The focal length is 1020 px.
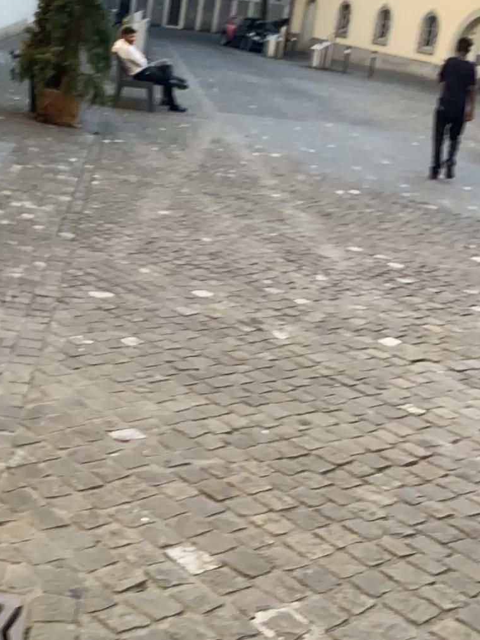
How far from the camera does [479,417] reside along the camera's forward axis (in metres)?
3.99

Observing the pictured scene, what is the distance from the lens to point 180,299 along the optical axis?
492 cm

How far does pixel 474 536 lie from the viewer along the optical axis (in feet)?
9.89

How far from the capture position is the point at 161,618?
2325 millimetres

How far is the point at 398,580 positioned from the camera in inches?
106

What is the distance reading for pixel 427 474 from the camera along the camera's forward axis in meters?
3.38

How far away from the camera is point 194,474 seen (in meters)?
3.08

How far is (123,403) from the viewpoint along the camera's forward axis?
3.53m

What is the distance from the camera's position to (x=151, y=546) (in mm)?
2625
